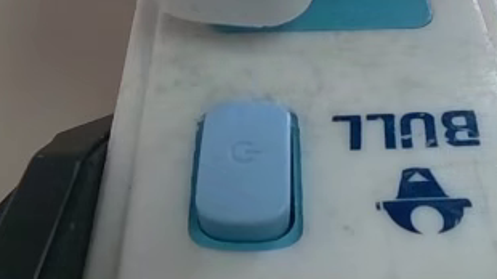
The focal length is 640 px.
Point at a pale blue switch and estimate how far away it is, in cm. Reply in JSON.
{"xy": [242, 175], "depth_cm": 7.4}
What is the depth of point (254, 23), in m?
0.089
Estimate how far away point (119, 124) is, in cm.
8.4
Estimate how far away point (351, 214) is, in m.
0.073
